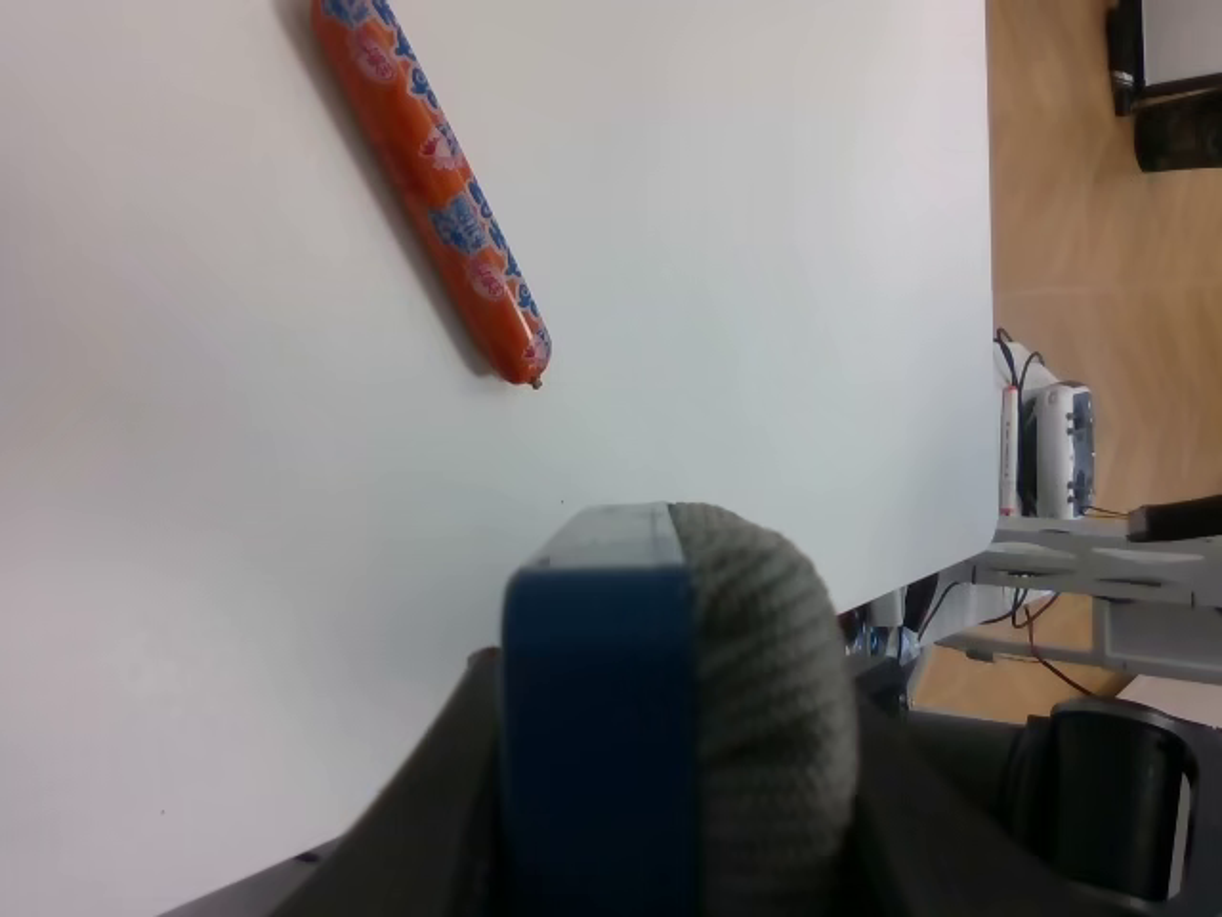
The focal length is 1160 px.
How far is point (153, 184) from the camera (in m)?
0.385
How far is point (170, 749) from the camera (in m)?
0.392
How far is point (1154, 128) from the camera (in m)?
3.833
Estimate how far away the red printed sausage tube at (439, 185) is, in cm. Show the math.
Real span ≈ 3.0 cm
Endpoints: (403, 204), (471, 170)
Span in pixels = √((471 - 403)² + (204 - 170)²) = 76 px
Distance from the camera = focal length · real span / span in pixels = 1160 · 3.0 / 76 = 45.8 cm
